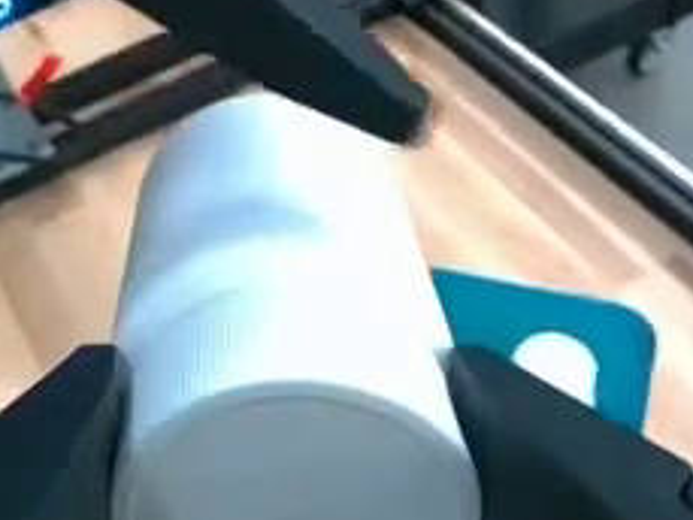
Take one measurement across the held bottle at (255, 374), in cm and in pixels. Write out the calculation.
Actual size: about 3.1 cm
Edges: (122, 374), (443, 374)
Size in the image = 443 - 122 = 321 px
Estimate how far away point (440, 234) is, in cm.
59.4
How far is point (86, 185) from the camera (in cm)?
66.9
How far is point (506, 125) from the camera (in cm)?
64.5
